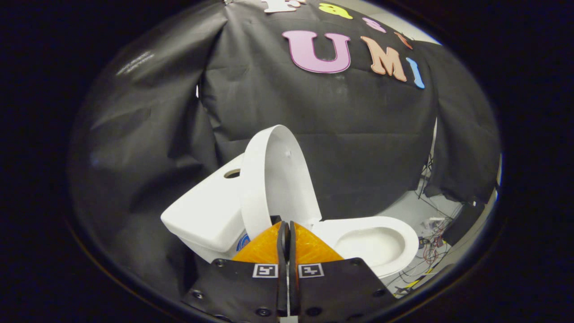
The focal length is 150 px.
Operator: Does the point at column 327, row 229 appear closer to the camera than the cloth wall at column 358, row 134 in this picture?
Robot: Yes
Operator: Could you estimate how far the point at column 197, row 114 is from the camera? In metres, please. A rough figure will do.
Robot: Looks like 0.41 m.
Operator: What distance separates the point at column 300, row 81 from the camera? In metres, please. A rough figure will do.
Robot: 0.50 m.
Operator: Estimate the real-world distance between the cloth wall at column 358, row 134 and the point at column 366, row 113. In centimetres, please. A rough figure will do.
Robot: About 13 cm apart.
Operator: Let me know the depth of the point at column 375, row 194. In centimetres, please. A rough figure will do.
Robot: Roughly 79 cm.
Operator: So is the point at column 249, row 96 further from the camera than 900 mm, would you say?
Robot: No
